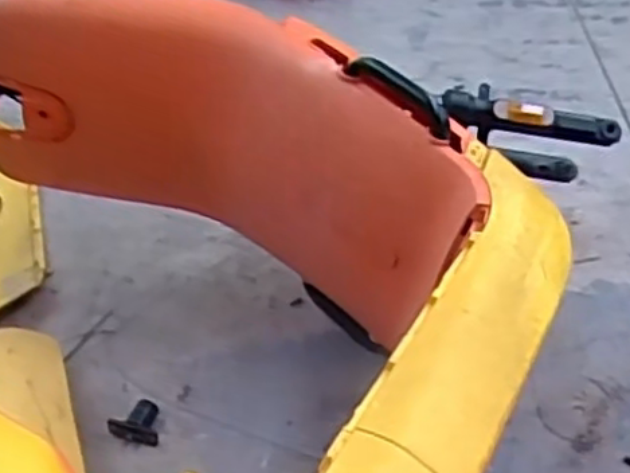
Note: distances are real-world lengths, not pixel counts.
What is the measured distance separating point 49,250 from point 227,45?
1.507 ft

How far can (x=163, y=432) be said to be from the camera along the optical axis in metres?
0.989

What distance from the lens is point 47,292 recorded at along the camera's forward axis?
3.870ft

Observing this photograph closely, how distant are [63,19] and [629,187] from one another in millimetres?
812

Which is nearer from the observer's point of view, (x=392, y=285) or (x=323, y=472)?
(x=323, y=472)

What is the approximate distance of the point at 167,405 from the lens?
1019mm

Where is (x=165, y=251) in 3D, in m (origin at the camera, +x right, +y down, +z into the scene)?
(-0.210, 0.022, 1.257)

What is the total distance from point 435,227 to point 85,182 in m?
0.454

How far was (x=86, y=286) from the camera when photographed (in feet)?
3.898

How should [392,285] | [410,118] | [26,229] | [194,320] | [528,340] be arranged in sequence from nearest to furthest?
[528,340] → [410,118] → [392,285] → [194,320] → [26,229]

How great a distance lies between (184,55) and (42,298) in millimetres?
419

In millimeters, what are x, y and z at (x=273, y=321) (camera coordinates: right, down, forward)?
(-52, 107, 1121)

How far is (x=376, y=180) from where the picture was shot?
90.1 centimetres

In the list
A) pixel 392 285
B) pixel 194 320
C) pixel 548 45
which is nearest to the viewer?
pixel 392 285

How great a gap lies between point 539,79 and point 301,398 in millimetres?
835

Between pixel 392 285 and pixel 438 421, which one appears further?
pixel 392 285

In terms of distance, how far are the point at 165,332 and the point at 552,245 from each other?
542 millimetres

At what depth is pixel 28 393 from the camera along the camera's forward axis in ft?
3.036

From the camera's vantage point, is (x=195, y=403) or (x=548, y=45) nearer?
(x=195, y=403)

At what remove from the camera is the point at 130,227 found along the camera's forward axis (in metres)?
1.296

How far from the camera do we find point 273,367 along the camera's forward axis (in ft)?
3.504

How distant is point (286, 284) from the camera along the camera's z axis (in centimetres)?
114.2

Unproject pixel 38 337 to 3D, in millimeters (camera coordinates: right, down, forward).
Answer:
(-311, 114, 1005)
